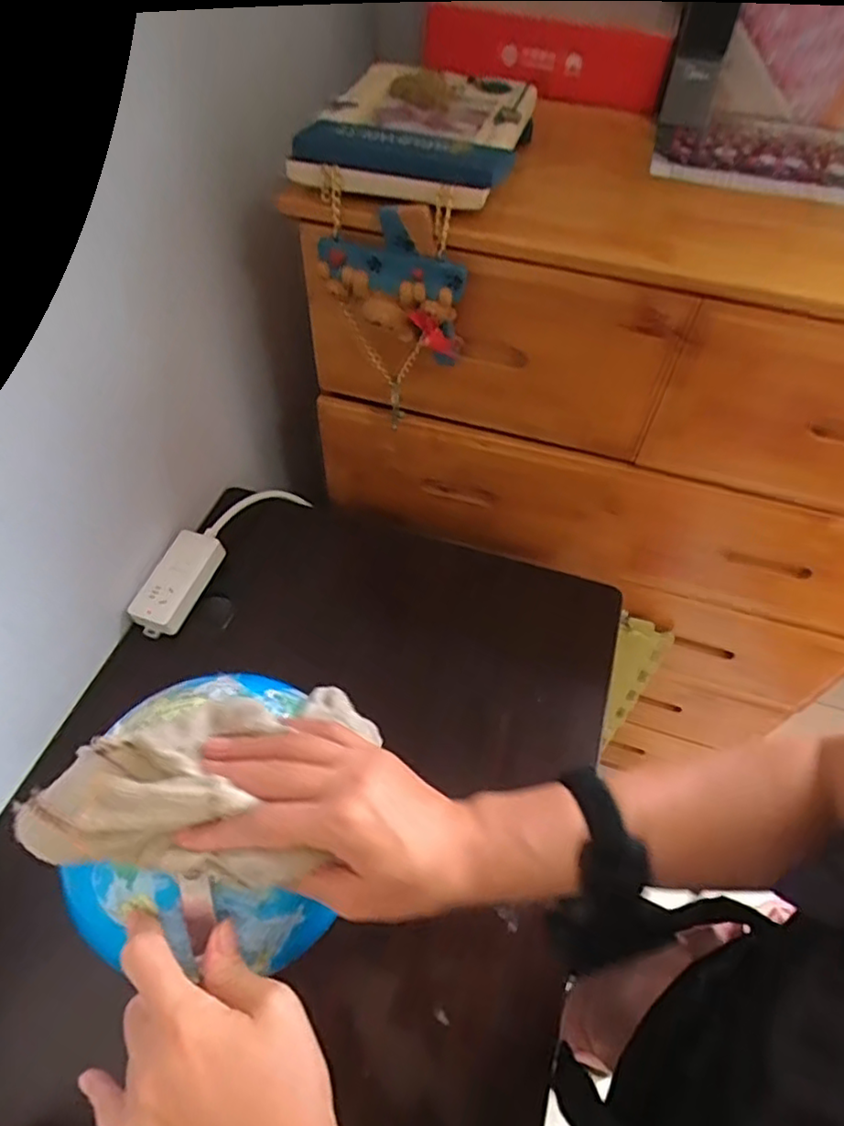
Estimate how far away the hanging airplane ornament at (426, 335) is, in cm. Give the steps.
Endpoints: (324, 168), (395, 427)
Real span ≈ 26.9 cm
Span in pixels = √((395 - 324)² + (427 - 168)²) = 269 px
Focal length ≈ 630 px
Distance = focal length × real span / span in pixels = 630 × 26.9 / 269 = 63.0 cm
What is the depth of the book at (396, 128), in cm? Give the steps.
Endpoints: (294, 136), (512, 167)
Real span ≈ 21.0 cm
Span in pixels = √((512 - 294)² + (167 - 136)²) = 220 px
Distance = focal length × real span / span in pixels = 630 × 21.0 / 220 = 60.1 cm
